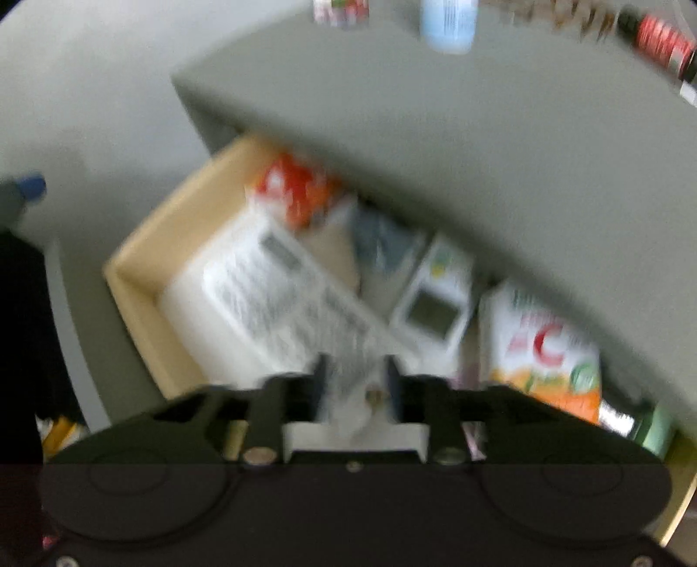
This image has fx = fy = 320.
Input: Camera distance of the printed sachet near x=296, y=301? Use centimetres. Roughly is fine. Write numbers in words.
Output: Twenty-six centimetres.
Input: How far is pixel x=205, y=247 from where the picture was taken? Use centimetres. Roughly is fine. Write numbers in words.
Output: Thirty-one centimetres.
Input: what depth is pixel x=200, y=297 at
Use centimetres. Roughly is fine. Write numbers in words.
Output: Twenty-nine centimetres.
Input: Judging from the image, how far is pixel x=147, y=142 from the printed sachet near x=296, y=301? Use centimetres. Roughly is fine. Write numbers in words.
Output: Thirty-one centimetres.
